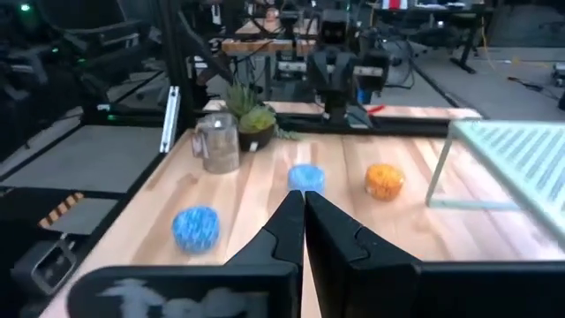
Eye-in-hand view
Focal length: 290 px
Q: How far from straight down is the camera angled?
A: approximately 57°
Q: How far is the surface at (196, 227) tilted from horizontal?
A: approximately 7°
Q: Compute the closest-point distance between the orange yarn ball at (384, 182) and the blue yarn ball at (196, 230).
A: approximately 25cm
